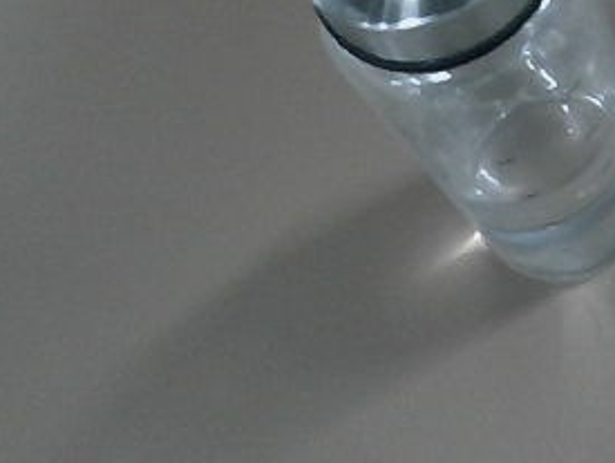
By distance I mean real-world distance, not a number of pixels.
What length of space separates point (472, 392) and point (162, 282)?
125mm

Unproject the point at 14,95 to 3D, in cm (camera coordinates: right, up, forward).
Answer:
(-11.8, 5.6, 44.3)

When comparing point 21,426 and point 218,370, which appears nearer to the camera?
point 218,370

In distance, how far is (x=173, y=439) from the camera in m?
0.37

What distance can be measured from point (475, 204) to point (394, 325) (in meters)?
0.09

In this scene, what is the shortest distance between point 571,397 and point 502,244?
5.6 cm

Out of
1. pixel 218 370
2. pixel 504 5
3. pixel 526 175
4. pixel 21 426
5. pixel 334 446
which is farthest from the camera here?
pixel 21 426

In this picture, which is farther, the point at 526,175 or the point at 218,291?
the point at 218,291

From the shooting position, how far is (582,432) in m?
0.31

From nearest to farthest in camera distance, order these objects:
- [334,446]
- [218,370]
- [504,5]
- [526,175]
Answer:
1. [504,5]
2. [526,175]
3. [334,446]
4. [218,370]

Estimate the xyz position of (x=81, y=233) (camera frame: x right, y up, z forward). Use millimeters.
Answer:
(-85, -1, 411)

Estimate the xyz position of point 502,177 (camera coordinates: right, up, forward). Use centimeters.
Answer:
(4.7, 1.3, 24.6)

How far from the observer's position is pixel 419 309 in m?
0.35

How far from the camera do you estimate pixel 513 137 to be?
0.23m

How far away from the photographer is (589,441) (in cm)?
31.2

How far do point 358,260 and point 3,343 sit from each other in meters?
0.14

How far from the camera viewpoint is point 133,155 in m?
0.41

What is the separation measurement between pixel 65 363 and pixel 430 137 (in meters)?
0.21

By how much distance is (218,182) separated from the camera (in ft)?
1.29

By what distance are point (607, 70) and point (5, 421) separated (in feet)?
0.87

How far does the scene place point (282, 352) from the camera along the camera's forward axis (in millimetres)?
363

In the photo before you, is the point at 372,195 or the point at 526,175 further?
the point at 372,195

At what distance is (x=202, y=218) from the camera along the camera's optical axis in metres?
0.39
